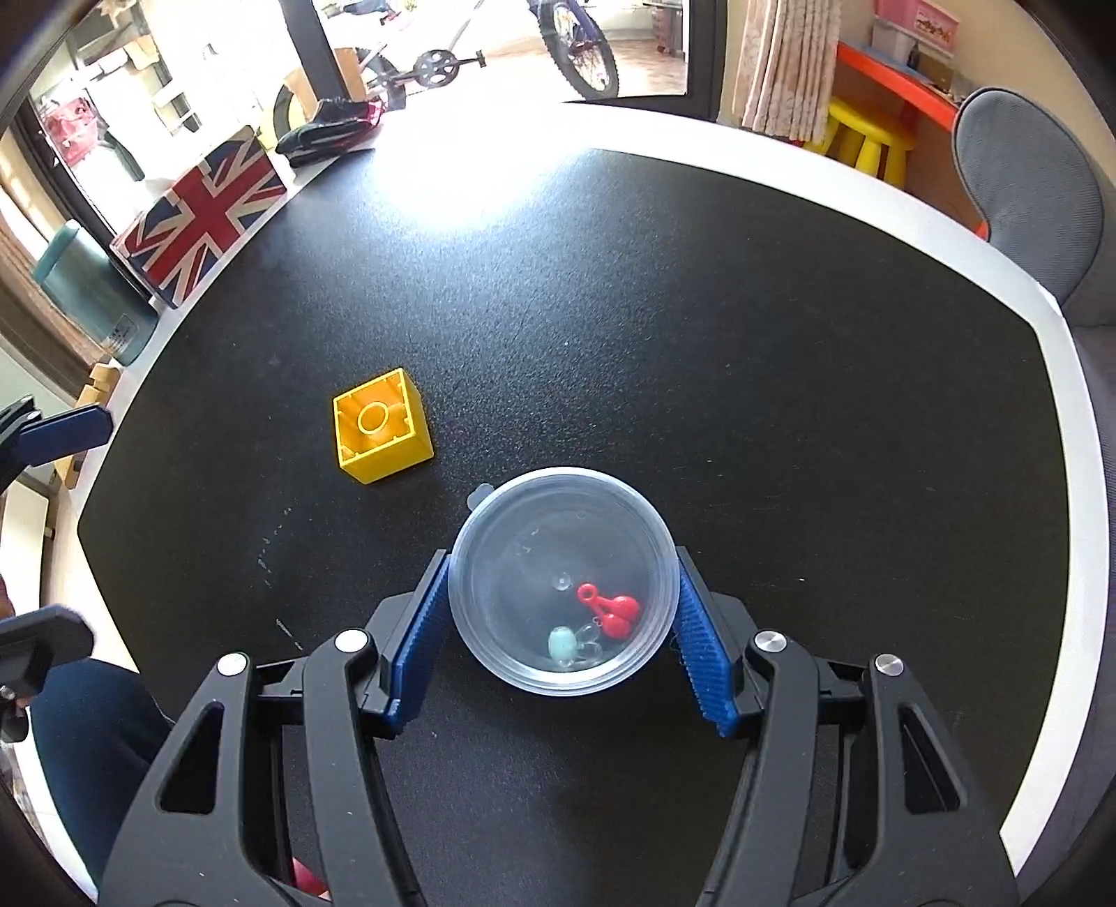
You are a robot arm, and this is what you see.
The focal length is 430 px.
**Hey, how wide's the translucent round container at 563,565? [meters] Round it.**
0.06

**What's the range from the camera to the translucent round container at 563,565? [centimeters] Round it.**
11

